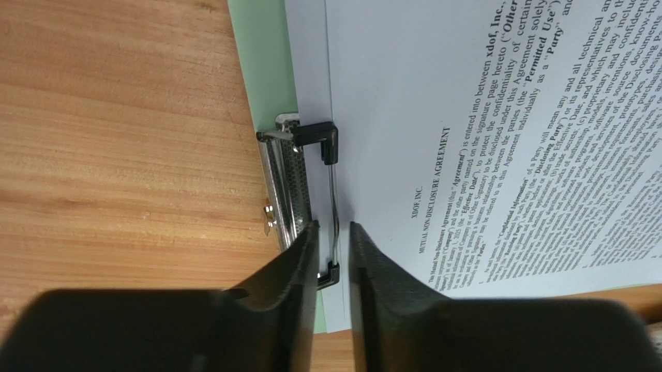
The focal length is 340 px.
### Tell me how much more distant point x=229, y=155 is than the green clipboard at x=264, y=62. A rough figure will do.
1 inch

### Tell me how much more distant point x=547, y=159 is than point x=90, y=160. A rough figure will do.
1 inch

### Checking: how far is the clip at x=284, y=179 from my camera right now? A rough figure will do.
5 inches

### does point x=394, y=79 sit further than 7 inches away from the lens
no

